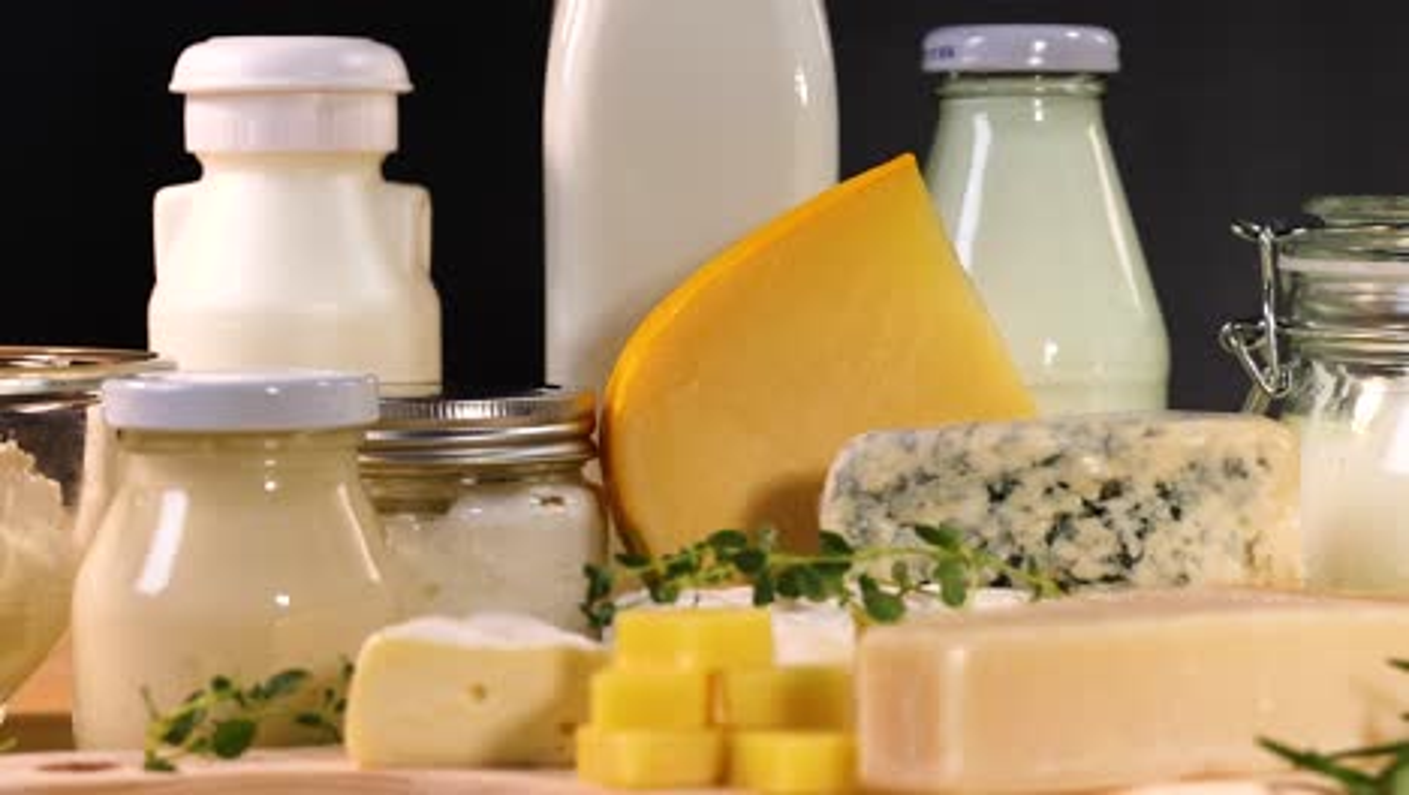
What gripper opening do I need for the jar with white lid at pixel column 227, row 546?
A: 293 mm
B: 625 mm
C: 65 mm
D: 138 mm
C
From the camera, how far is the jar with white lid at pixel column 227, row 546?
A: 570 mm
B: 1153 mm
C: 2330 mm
B
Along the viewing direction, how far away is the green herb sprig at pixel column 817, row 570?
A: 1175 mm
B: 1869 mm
A
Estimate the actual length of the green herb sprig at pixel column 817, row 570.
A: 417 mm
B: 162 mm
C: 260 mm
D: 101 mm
D
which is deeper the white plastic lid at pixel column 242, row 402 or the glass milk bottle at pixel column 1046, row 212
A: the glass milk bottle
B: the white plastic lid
A
